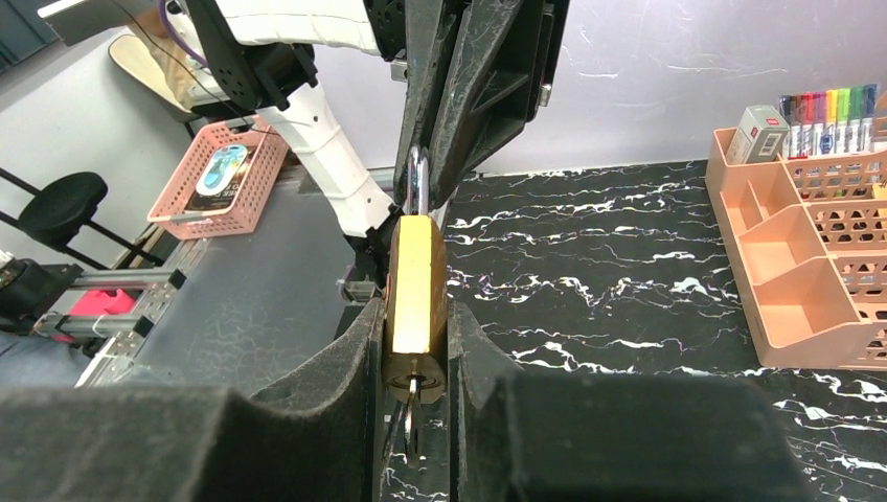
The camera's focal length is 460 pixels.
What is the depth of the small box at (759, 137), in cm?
55.6
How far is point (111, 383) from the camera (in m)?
0.75
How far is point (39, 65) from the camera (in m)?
1.92
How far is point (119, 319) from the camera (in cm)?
80.8
